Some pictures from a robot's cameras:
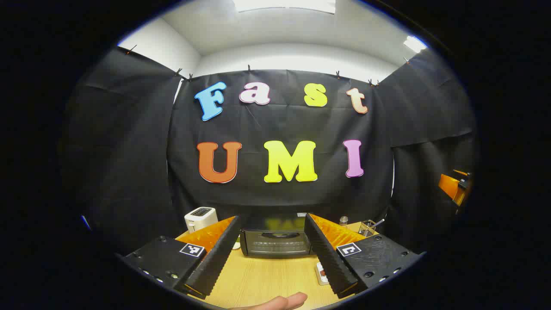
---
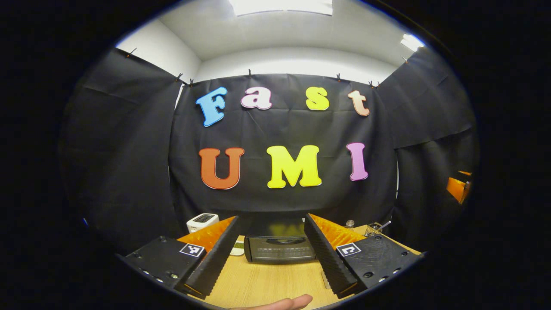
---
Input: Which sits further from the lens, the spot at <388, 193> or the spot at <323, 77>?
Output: The spot at <323, 77> lies farther out.
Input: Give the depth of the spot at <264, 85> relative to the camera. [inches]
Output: 36.8 in or so.
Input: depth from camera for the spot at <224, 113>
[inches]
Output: Somewhere near 34.5 in.
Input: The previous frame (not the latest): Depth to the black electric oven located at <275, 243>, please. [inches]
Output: Looks like 17.5 in.
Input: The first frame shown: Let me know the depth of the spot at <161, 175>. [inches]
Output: It's roughly 25.8 in from the lens.
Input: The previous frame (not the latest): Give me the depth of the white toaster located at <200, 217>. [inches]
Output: It's 22.0 in away.
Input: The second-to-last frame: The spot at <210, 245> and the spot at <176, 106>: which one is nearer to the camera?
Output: Closer: the spot at <210, 245>
